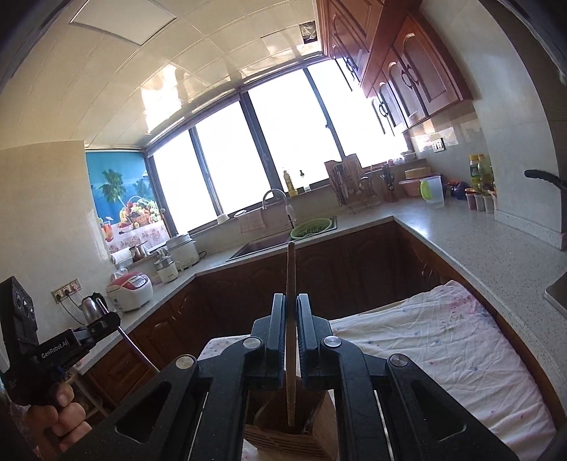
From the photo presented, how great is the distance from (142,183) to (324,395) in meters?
2.548

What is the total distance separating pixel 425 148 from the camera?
4.512 ft

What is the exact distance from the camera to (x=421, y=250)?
80.2 cm

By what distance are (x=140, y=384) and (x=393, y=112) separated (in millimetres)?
2209

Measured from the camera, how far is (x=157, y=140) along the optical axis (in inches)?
78.38

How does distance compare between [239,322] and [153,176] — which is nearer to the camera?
[239,322]

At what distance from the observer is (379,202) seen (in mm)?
1510

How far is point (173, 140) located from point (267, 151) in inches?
45.43

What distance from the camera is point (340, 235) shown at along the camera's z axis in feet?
4.076

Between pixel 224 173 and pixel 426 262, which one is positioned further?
pixel 224 173

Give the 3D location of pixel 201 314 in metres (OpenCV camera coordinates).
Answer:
(-0.633, 0.519, 1.457)

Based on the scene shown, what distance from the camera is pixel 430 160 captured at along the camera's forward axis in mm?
1380

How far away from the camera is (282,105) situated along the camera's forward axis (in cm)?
174.4

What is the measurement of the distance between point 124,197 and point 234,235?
1.217 meters

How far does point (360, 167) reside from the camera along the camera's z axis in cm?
150.7

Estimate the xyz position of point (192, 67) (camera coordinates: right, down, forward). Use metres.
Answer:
(-0.717, -1.312, 1.116)

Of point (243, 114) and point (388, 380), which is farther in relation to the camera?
point (243, 114)
